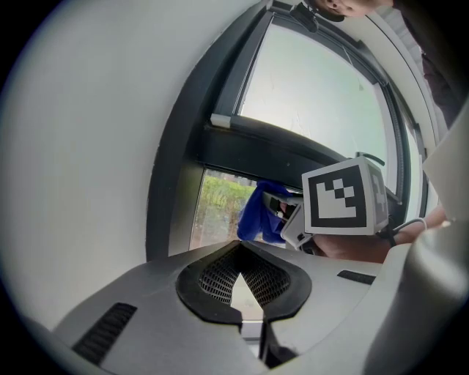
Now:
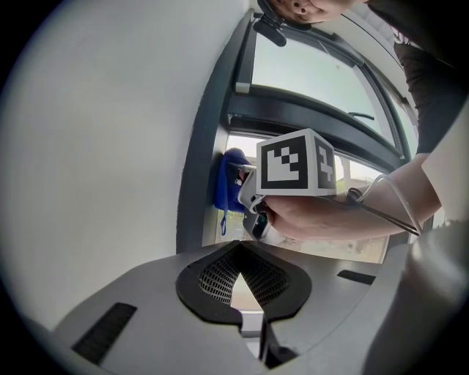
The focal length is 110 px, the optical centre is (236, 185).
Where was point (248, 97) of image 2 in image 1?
[227, 134]
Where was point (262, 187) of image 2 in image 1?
moved
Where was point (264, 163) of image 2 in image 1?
moved
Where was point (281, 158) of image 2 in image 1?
moved
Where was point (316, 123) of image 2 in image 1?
hidden
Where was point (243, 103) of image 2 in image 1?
[218, 146]
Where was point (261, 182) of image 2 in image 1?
moved
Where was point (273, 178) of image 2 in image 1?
moved
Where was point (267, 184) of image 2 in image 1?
moved
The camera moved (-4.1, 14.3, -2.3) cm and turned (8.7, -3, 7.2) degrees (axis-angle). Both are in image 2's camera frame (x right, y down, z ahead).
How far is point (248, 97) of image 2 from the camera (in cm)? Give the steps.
In image 1: (227, 134)
Lens distortion: too large to triangulate
Estimated depth ≈ 20.7 cm
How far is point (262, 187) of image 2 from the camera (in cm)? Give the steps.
In image 1: it moved, so can't triangulate
Estimated depth ≈ 11.6 cm
